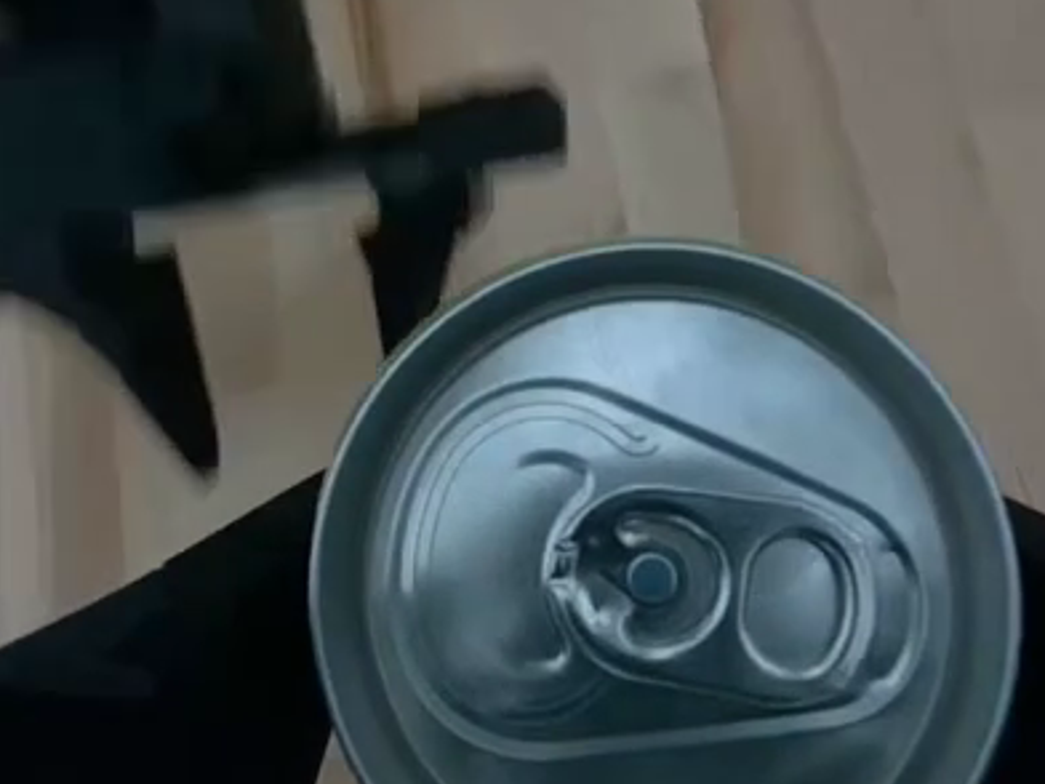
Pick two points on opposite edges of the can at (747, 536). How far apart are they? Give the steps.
Physical size ≈ 6.2 cm
Endpoints: (315, 536), (1009, 536)
Size in the image = 1009 - 315 = 694 px
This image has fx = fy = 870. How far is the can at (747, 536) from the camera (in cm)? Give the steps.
Distance from the camera = focal length × physical size / size in the image = 870 × 6.2 / 694 = 7.8 cm
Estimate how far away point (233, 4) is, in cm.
19.2
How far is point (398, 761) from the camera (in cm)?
7.5
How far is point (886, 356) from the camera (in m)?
0.08
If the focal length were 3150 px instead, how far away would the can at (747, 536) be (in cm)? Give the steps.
Distance from the camera = focal length × physical size / size in the image = 3150 × 6.2 / 694 = 28.1 cm
